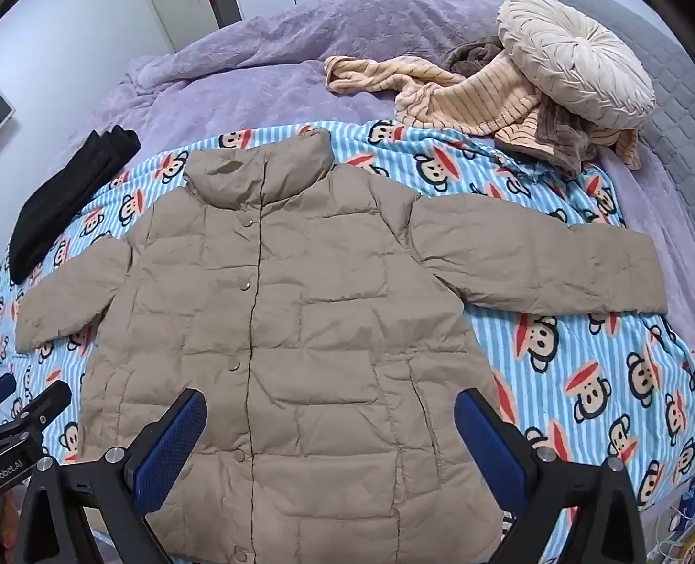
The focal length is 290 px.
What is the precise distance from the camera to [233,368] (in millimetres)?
292

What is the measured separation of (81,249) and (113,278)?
0.652ft

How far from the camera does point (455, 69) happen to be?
497mm

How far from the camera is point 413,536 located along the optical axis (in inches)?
7.98

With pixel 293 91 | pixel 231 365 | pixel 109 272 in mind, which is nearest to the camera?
pixel 231 365

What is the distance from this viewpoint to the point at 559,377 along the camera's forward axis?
28.4 cm

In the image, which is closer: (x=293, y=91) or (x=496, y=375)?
(x=496, y=375)

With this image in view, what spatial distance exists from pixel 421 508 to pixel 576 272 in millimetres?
351

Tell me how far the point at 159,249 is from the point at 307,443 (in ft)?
1.128

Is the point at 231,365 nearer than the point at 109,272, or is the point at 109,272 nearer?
the point at 231,365

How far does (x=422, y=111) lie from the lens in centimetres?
46.7

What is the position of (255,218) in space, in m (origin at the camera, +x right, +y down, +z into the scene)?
(-0.129, -0.093, 0.398)

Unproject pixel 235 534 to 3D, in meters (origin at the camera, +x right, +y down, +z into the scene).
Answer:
(-0.111, 0.256, 0.201)

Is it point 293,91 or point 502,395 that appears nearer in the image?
point 502,395

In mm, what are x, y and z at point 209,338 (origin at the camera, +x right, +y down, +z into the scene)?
(-159, 63, 308)

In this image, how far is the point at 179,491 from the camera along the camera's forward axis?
22.9 centimetres

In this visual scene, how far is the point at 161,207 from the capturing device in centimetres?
39.6

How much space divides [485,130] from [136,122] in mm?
874

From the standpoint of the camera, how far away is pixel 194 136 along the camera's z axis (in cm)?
52.6

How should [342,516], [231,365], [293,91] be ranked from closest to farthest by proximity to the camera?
1. [342,516]
2. [231,365]
3. [293,91]

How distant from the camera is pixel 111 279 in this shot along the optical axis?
0.346 m

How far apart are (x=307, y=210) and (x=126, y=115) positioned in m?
0.762

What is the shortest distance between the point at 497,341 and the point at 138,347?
0.451m
